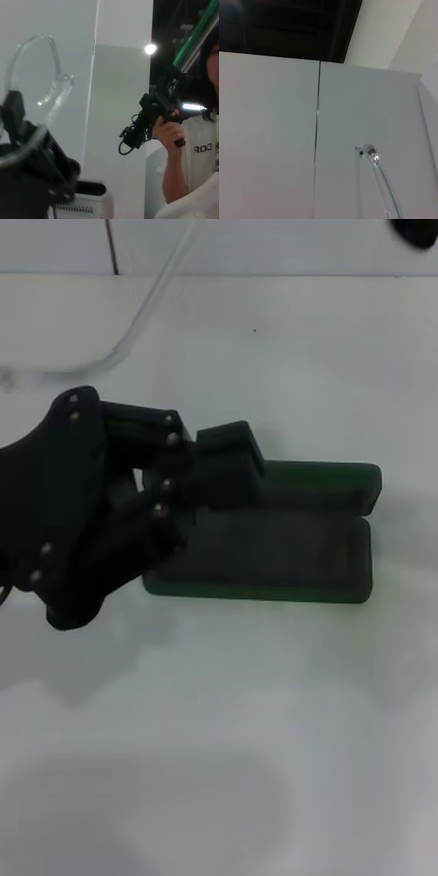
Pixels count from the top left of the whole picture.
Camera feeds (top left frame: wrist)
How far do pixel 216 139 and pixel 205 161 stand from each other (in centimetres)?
7.5

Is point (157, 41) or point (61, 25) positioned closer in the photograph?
point (61, 25)

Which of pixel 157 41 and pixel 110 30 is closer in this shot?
pixel 110 30

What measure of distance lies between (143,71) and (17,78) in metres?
1.353

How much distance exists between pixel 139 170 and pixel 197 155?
0.816m

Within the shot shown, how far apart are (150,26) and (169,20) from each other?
2825 millimetres

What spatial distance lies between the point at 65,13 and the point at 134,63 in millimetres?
1237

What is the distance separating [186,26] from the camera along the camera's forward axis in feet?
16.237

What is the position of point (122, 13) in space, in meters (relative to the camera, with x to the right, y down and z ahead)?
(0.081, -0.609, 2.280)

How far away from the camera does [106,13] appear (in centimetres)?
227.0

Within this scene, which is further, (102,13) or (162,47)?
(162,47)

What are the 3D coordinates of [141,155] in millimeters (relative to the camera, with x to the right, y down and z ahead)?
(170, 244, 1962)

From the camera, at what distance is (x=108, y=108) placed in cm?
204.7

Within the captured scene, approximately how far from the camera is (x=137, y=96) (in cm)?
208.5

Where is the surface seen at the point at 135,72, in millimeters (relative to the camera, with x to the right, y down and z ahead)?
(153, -220, 2140)

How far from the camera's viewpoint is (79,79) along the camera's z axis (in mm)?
889

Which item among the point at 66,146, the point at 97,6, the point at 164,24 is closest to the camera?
the point at 66,146

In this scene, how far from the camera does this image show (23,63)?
88.2 cm

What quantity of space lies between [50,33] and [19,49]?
0.093m

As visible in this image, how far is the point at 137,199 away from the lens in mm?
1874

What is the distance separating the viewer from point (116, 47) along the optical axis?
2191mm

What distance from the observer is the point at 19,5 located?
0.950 meters

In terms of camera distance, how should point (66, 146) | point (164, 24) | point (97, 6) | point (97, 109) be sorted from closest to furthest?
1. point (66, 146)
2. point (97, 6)
3. point (97, 109)
4. point (164, 24)
